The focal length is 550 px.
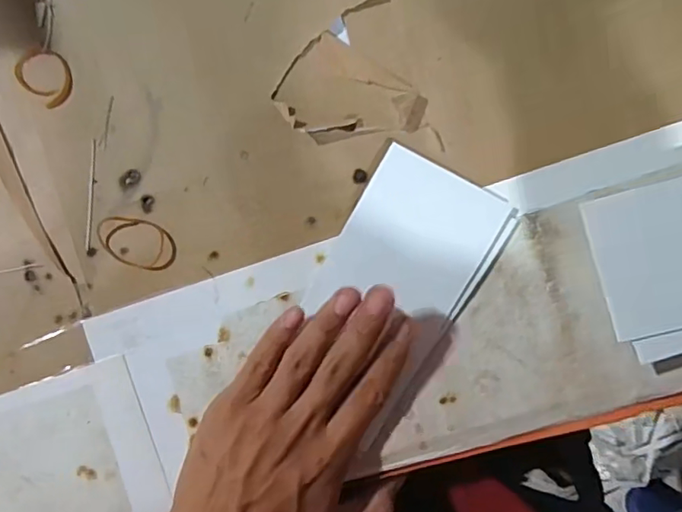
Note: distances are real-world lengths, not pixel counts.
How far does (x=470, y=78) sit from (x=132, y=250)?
0.22m

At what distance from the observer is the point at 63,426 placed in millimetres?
308

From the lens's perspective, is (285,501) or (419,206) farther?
(419,206)

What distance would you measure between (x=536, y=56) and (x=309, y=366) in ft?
0.71

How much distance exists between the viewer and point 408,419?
0.33 metres

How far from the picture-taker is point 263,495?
287 mm

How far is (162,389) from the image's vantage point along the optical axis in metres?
0.32

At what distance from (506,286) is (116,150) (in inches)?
9.63

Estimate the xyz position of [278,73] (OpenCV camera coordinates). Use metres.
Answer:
(-0.038, -0.106, 0.324)

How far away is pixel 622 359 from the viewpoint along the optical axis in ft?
1.09

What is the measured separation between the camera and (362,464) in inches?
12.81

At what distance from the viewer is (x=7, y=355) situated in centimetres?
30.6

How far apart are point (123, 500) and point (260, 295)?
0.15 metres

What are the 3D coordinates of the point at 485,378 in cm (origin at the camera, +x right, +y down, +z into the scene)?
(8.0, 7.1, 32.9)

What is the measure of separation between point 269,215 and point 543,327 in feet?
0.56

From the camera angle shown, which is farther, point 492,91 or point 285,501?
point 492,91

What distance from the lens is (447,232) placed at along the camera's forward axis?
1.062ft

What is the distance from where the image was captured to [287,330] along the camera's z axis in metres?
0.30

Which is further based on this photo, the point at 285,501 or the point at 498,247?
the point at 498,247

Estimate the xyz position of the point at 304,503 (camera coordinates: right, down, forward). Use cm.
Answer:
(-2.1, 13.6, 29.5)

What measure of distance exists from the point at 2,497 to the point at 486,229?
33.4cm
